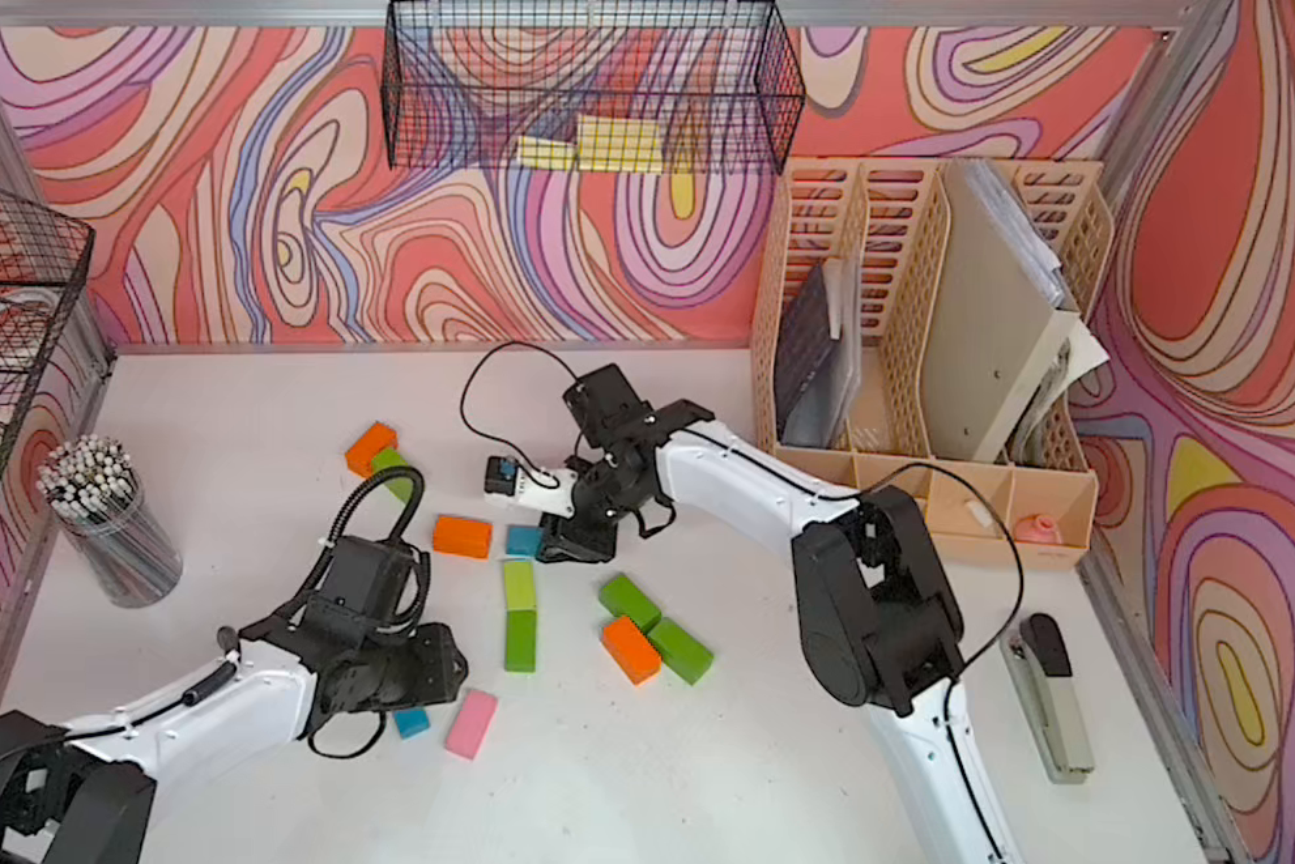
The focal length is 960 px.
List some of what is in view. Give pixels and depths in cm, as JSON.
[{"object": "green block", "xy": [519, 630], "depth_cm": 97.3}, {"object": "green block", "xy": [686, 656], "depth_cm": 95.4}, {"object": "dark tablet in organizer", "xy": [817, 384], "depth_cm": 105.5}, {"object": "white folder in organizer", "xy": [1004, 337], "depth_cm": 88.3}, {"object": "grey stapler", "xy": [1038, 654], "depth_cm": 91.3}, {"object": "green block", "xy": [621, 595], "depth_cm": 98.8}]
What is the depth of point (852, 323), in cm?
97.9
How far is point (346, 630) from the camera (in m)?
0.713
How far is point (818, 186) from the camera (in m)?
1.102
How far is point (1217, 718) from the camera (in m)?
0.926
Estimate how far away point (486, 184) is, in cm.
109.7
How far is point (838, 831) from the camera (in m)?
0.863
